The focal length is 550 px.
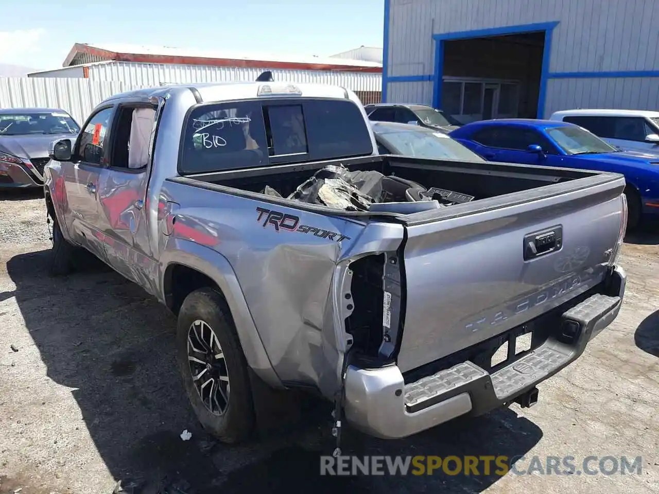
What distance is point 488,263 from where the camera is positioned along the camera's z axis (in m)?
2.47

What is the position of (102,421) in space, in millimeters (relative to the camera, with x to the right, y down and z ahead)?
(-1422, 1096, 3449)

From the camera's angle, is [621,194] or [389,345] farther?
[621,194]

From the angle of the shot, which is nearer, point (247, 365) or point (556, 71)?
point (247, 365)

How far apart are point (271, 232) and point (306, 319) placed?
44 cm

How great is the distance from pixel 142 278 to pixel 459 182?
2.48 meters

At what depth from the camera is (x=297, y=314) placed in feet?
7.97

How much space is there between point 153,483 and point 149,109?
96.3 inches

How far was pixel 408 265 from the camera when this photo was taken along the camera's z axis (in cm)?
219

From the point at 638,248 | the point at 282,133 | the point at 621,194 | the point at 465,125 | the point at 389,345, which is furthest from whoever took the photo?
the point at 465,125

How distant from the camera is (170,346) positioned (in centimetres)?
447

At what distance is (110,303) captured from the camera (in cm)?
536

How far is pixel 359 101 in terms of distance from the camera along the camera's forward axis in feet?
15.5

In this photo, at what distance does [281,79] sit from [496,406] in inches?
944

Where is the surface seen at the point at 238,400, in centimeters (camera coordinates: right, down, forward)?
(-48, 81, 290)

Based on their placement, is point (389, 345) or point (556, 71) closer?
point (389, 345)

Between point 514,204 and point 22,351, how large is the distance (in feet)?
12.9

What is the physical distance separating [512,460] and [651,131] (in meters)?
8.62

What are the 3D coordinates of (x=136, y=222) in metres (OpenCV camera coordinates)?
(-1.34, -0.17, 3.82)

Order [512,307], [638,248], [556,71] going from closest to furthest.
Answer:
[512,307], [638,248], [556,71]

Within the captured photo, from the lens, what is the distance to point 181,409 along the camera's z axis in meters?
3.59

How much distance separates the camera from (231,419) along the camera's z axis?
2971 millimetres

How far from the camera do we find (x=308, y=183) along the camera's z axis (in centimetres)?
373
